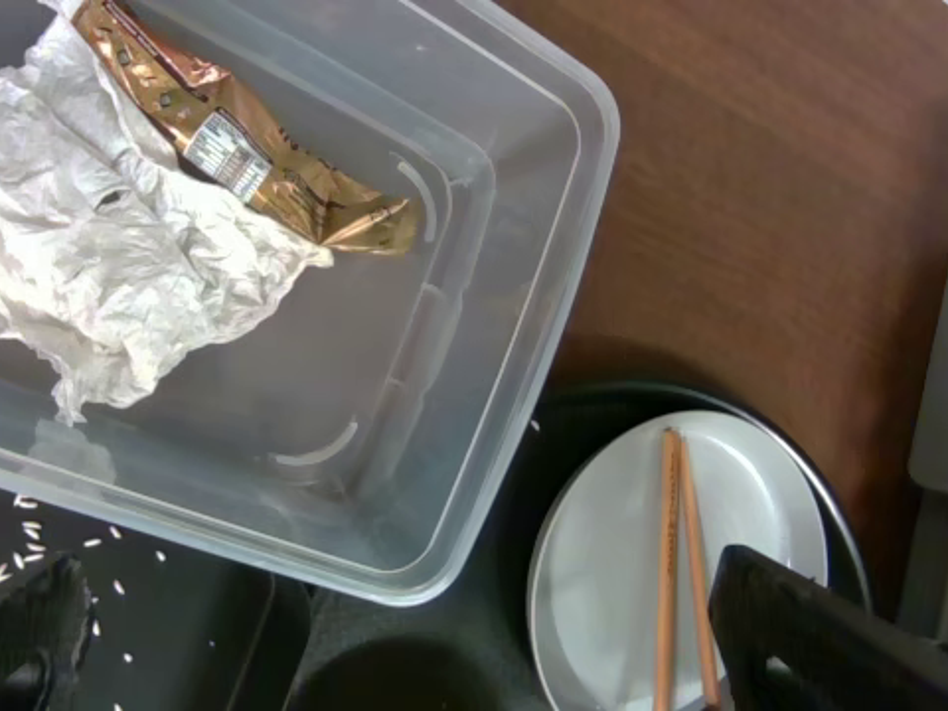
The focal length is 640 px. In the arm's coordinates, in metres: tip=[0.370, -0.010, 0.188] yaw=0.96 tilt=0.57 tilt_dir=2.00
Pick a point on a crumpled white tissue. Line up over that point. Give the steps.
Crumpled white tissue: at (99, 228)
Spot straight below the gripper: (264, 445)
Error right in the image ≈ -0.062 m
Error up in the image ≈ 0.082 m
Image right, in the arm's axes = (cos(yaw), sin(yaw)) = (cos(0.96), sin(0.96)) = (0.574, 0.819)
Image up, in the arm's axes = (-sin(yaw), cos(yaw)) = (-0.819, 0.574)
Move = error right · image right + error up · image up = -0.062 · (0.574, 0.819) + 0.082 · (-0.819, 0.574) = (-0.103, -0.004) m
Goal = tip + move = (0.370, -0.010) + (-0.103, -0.004) = (0.267, -0.014) m
Distance to move = √((-0.103)² + (-0.004)²) = 0.103 m
Lined up to begin with (within 0.02 m)? 0.103 ≥ 0.02, so no
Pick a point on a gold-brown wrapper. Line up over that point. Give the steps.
Gold-brown wrapper: at (249, 147)
Spot straight below the gripper: (264, 445)
Error right in the image ≈ -0.010 m
Error up in the image ≈ 0.120 m
Image right, in the arm's axes = (cos(yaw), sin(yaw)) = (cos(0.96), sin(0.96)) = (0.574, 0.819)
Image up, in the arm's axes = (-sin(yaw), cos(yaw)) = (-0.819, 0.574)
Move = error right · image right + error up · image up = -0.010 · (0.574, 0.819) + 0.120 · (-0.819, 0.574) = (-0.104, 0.061) m
Goal = tip + move = (0.370, -0.010) + (-0.104, 0.061) = (0.266, 0.051) m
Distance to move = √((-0.104)² + 0.061²) = 0.121 m
Lined up to begin with (within 0.02 m)? 0.121 ≥ 0.02, so no
